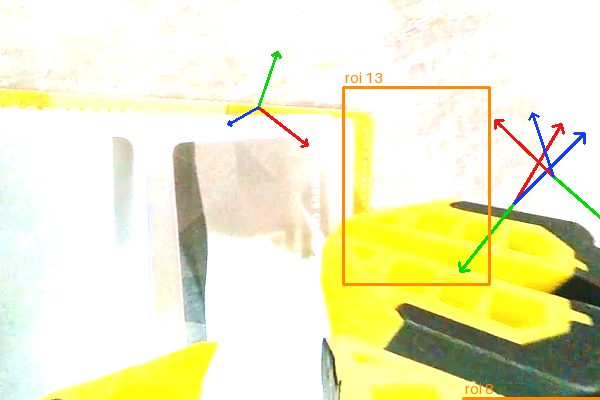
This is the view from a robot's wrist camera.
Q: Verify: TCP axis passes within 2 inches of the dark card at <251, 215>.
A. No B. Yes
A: B
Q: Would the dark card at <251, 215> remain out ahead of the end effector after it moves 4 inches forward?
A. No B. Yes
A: A
